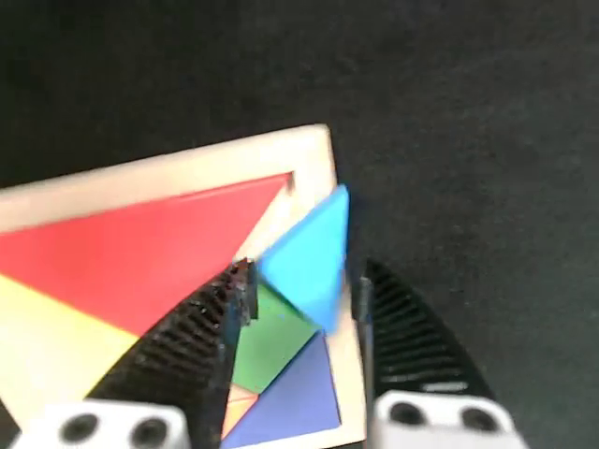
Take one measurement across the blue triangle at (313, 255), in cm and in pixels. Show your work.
Actual span ≈ 2.7 cm
Opposite edges: (268, 248), (346, 260)
Span in pixels = √((346 - 268)² + (260 - 248)²) = 79 px
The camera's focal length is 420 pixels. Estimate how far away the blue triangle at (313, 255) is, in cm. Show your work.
Depth = focal length × actual span / span in pixels = 420 × 2.7 / 79 = 14.4 cm
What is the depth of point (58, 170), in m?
0.13
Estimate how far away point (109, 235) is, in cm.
13.0
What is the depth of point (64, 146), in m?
0.13
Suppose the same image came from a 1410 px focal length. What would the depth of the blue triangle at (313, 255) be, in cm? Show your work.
Depth = focal length × actual span / span in pixels = 1410 × 2.7 / 79 = 48.2 cm
